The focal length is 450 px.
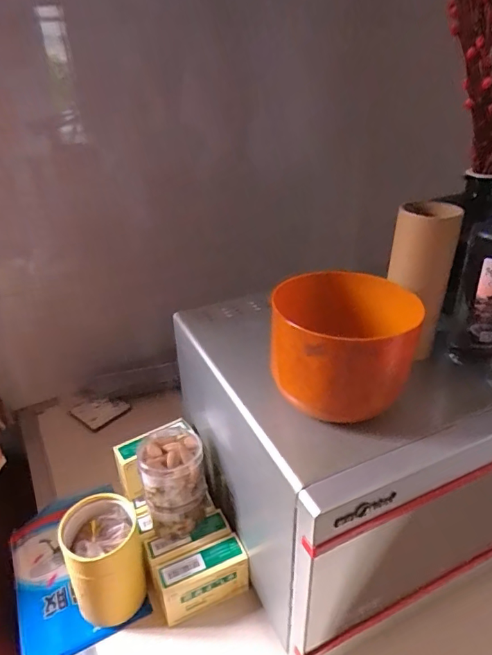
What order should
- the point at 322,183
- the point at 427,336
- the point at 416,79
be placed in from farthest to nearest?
the point at 322,183 > the point at 416,79 > the point at 427,336

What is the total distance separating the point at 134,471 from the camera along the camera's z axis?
0.593 metres

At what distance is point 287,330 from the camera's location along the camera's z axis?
0.368 metres

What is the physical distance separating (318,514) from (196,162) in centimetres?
55.5

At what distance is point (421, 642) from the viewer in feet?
1.684

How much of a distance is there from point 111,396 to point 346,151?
0.629 metres

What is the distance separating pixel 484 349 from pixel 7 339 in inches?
49.55

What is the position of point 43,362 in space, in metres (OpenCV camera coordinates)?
(-0.610, 0.105, 1.365)

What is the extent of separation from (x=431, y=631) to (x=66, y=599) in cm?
43.4

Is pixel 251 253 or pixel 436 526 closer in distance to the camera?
pixel 436 526

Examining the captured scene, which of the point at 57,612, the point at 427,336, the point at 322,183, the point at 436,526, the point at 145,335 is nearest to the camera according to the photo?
the point at 427,336

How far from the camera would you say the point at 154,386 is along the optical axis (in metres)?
0.898

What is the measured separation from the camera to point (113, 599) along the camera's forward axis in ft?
1.822

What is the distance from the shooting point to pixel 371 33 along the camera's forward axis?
0.590 meters

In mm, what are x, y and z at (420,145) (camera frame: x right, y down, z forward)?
(329, -344, 854)

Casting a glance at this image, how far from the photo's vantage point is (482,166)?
1.702 feet

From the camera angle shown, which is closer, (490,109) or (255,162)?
(490,109)

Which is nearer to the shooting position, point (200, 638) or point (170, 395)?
point (200, 638)

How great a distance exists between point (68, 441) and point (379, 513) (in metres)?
0.755

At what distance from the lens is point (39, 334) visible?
4.360ft

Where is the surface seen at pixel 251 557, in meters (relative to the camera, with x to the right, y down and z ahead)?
(0.007, 0.276, 0.544)

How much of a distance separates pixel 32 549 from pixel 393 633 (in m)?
0.475

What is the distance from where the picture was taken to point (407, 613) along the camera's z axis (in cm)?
53.0
